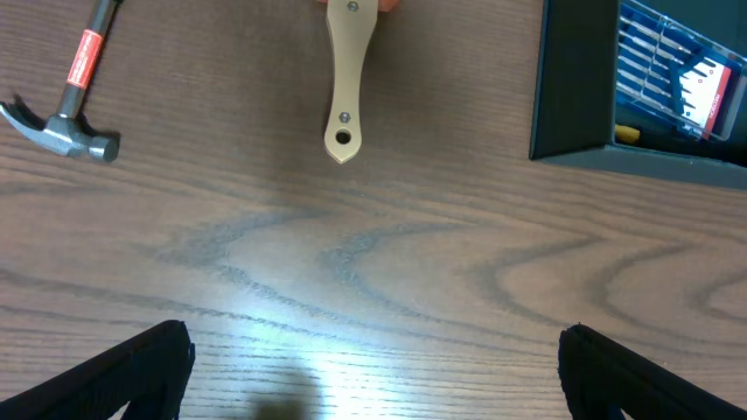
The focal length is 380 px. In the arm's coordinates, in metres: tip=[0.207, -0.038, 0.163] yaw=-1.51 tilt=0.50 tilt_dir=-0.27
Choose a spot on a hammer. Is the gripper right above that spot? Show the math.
Hammer: at (61, 138)
Spot straight below the gripper: (332, 262)
Offset right in the image ≈ -0.165 m
Offset up in the image ≈ 0.079 m
Image right, in the arm's axes = (cos(yaw), sin(yaw)) = (cos(-1.51), sin(-1.51)) = (0.061, -0.998)
Image up, in the arm's axes = (-sin(yaw), cos(yaw)) = (0.998, 0.061)
Move = offset right · image right + offset up · image up = -0.165 · (0.061, -0.998) + 0.079 · (0.998, 0.061) = (0.069, 0.169) m
Goal = tip + move = (0.207, -0.038) + (0.069, 0.169) = (0.276, 0.131) m
Distance to move = √(0.069² + 0.169²) = 0.183 m
Lined up (within 0.02 m)? 0.183 ≥ 0.02, so no
